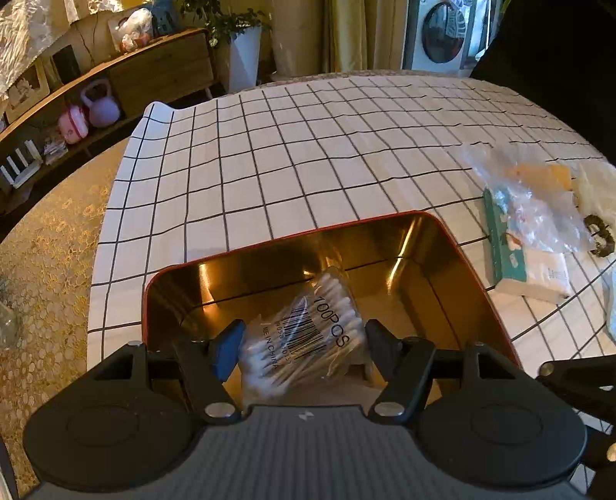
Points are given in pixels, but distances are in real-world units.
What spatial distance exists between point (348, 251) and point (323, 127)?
0.724ft

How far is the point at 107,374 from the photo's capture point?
67mm

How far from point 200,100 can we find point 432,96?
4.508 feet

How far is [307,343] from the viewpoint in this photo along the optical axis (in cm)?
14.0

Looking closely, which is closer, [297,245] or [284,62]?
[297,245]

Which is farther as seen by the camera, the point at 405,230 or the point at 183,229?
the point at 183,229

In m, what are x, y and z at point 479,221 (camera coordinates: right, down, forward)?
(0.169, -0.034, 0.242)

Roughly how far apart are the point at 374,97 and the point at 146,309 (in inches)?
16.54

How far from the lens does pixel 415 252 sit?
0.193m

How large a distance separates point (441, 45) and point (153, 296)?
6.898 ft

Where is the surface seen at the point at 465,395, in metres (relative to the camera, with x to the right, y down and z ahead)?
(0.041, 0.036, 0.059)

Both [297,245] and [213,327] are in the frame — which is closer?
[297,245]

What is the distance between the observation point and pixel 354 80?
0.435m

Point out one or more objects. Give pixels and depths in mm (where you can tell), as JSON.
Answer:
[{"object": "checked tablecloth", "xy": [308, 154], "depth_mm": 305}, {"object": "crumpled clear plastic bag", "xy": [535, 204]}, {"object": "white planter", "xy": [243, 54], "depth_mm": 1232}, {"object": "brown scrunchie", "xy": [601, 239]}, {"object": "tin", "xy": [467, 265], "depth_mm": 144}, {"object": "wooden sideboard", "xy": [162, 69], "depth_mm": 1053}]

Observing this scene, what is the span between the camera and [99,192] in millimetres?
297

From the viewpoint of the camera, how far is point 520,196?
232 millimetres

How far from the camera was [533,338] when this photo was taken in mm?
172

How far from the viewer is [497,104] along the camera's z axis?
415mm
